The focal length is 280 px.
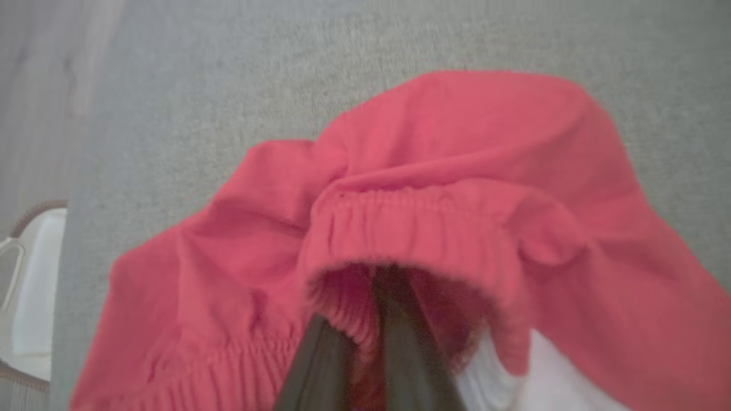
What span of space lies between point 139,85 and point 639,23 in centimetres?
26.5

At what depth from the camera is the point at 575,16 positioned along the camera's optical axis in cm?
12.5

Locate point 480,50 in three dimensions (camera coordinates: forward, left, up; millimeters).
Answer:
(127, -53, 77)

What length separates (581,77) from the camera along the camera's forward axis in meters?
0.12

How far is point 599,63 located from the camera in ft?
0.38

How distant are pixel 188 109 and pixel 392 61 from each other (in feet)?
0.36

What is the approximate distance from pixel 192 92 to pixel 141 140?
0.04 meters

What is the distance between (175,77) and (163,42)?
31 mm

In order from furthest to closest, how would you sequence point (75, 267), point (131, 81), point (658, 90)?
point (131, 81), point (75, 267), point (658, 90)

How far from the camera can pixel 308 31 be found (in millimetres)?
146

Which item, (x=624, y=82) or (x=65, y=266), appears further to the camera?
(x=65, y=266)

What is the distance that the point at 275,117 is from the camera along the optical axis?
0.445 feet

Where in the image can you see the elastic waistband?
(411, 222)

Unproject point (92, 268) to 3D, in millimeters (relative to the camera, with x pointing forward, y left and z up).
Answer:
(139, 142, -26)

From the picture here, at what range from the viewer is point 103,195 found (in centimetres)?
14.8

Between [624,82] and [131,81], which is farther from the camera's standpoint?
[131,81]

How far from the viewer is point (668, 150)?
0.10m

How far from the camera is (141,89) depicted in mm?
160
